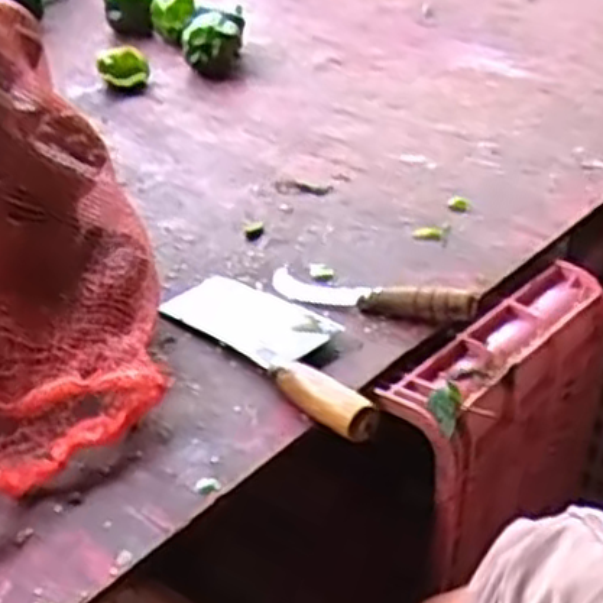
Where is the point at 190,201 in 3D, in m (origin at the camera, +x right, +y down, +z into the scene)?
(-0.117, -0.105, 1.055)

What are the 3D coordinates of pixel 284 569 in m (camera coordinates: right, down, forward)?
(-0.021, 0.316, 1.179)

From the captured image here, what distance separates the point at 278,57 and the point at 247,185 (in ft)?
1.430

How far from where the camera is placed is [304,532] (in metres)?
1.188

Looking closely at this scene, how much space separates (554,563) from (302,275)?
1.287ft

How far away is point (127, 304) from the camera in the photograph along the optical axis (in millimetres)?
811

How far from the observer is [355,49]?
4.728 feet

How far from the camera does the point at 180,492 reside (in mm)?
690

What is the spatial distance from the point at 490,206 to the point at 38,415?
20.16 inches

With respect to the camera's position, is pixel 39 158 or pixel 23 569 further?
pixel 39 158

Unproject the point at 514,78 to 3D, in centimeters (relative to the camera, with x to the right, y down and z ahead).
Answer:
(27.0, -28.4, 131.2)

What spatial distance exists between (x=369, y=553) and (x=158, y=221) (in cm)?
47.4

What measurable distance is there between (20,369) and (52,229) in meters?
0.134

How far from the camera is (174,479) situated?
701mm

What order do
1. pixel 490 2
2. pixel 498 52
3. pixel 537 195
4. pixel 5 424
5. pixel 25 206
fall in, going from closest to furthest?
1. pixel 5 424
2. pixel 25 206
3. pixel 537 195
4. pixel 498 52
5. pixel 490 2

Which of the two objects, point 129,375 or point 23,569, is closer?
point 23,569

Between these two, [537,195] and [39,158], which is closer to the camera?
[39,158]

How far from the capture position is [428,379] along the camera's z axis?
0.821m

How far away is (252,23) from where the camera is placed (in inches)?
62.28

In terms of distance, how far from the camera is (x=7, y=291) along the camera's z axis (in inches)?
30.15

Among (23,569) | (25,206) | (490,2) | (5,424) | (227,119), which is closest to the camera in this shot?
(23,569)

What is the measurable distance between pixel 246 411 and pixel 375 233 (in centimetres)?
29.5

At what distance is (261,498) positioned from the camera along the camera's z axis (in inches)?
46.71
